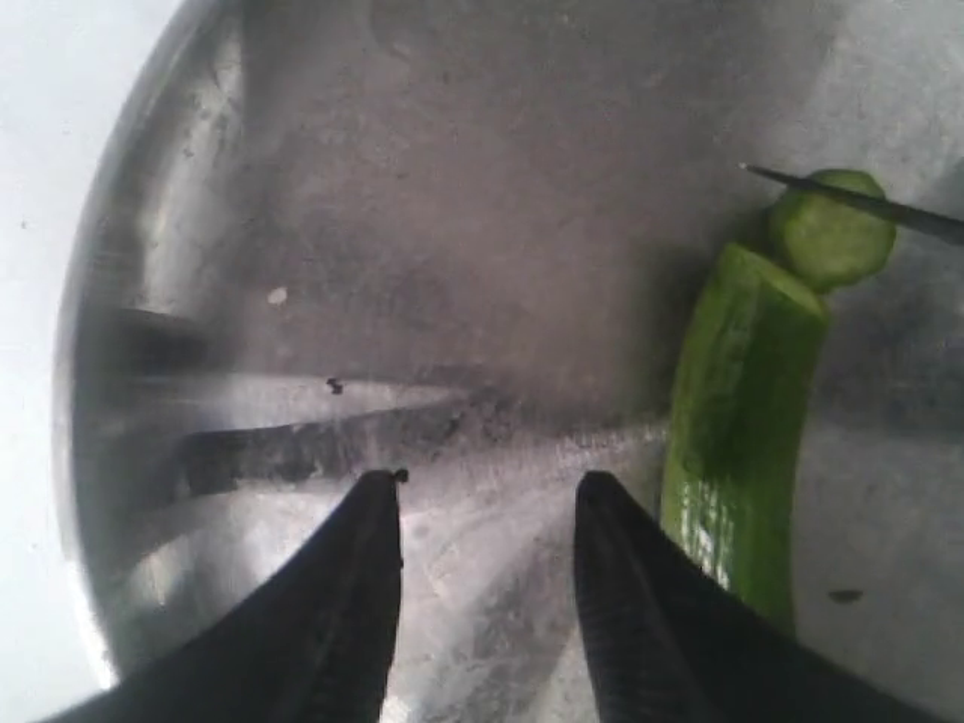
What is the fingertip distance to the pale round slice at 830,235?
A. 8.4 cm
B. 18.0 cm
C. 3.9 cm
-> A
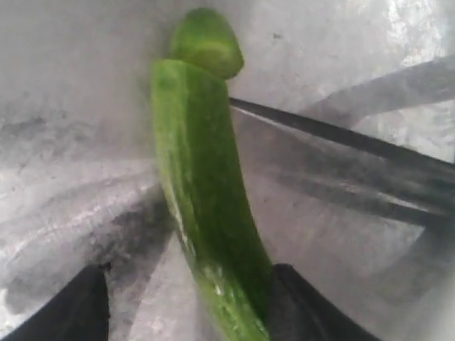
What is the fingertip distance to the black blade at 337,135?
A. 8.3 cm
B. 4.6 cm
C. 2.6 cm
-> A
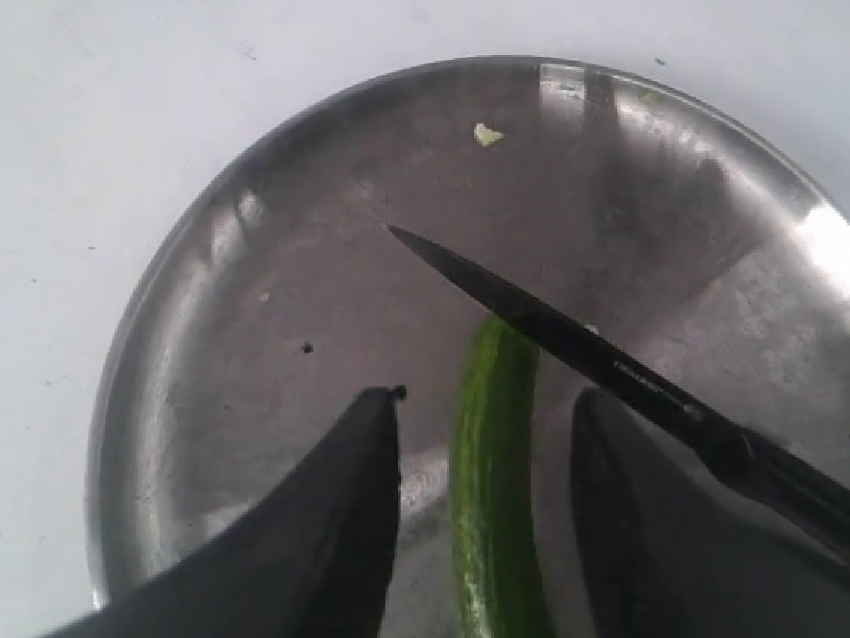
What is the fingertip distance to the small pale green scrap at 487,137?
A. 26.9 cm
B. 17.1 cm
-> B
